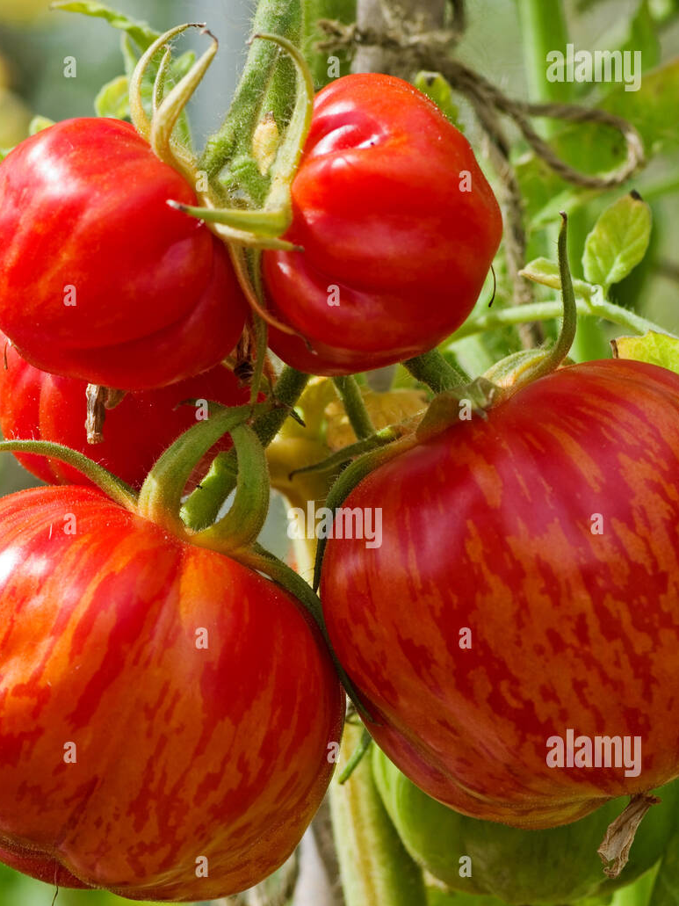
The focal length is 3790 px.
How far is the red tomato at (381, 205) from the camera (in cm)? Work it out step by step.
Opposite edges: (371, 73), (371, 371)
Physical span ~ 4.7 cm
Span in the image = 371 - 73 = 298 px
Distance from the camera = focal length * physical span / span in the image = 3790 * 4.7 / 298 = 59.8 cm
